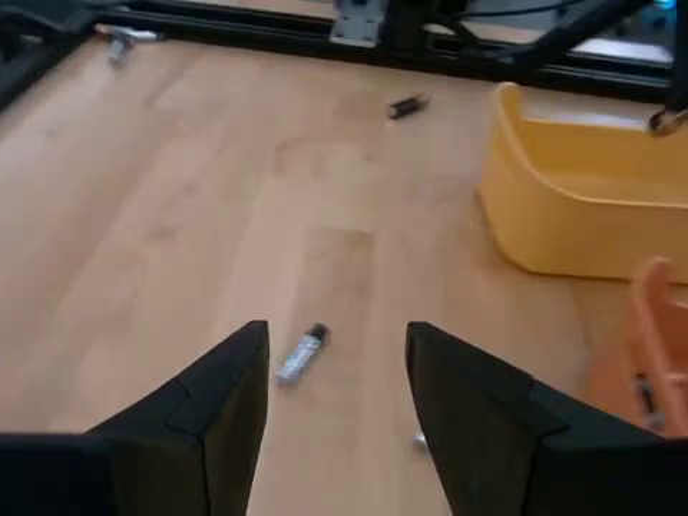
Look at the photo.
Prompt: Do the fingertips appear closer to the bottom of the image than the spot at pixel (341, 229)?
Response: yes

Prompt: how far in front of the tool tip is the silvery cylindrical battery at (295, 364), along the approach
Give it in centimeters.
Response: about 13.0 centimeters

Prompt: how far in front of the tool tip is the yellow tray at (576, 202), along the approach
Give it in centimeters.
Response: about 16.8 centimeters

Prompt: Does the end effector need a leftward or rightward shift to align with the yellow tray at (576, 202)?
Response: right

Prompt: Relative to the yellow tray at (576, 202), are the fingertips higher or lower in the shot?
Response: lower

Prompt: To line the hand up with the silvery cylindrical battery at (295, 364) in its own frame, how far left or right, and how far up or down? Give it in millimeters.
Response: left by 14 millimeters, down by 88 millimeters

